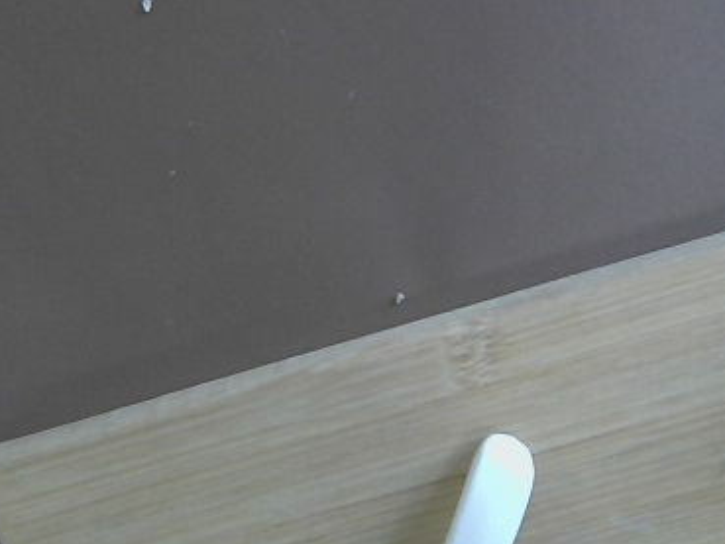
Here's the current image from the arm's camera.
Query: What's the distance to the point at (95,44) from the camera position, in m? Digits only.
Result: 0.255
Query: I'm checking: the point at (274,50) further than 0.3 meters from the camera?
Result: Nope
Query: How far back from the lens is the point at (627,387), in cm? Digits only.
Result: 24.9
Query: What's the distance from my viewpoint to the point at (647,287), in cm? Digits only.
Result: 24.6
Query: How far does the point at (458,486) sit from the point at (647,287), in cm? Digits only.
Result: 7.5
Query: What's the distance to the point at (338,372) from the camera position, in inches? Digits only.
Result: 9.8
